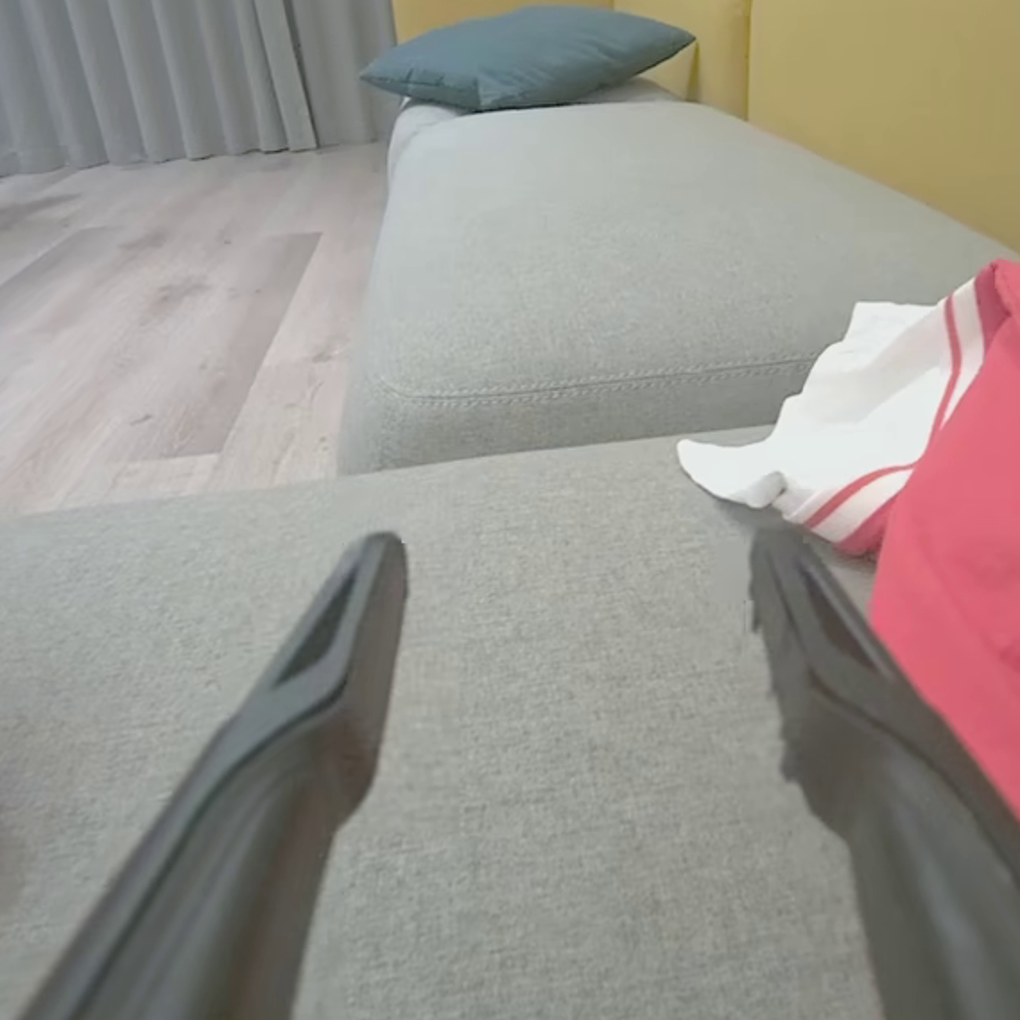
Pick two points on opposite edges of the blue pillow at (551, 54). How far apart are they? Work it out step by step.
Real span ≈ 63.1 cm
Endpoints: (365, 69), (689, 44)
Span in pixels = √((689 - 365)² + (69 - 44)²) = 325 px
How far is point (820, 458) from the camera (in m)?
0.320
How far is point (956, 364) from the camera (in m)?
0.312
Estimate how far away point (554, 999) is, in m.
0.179
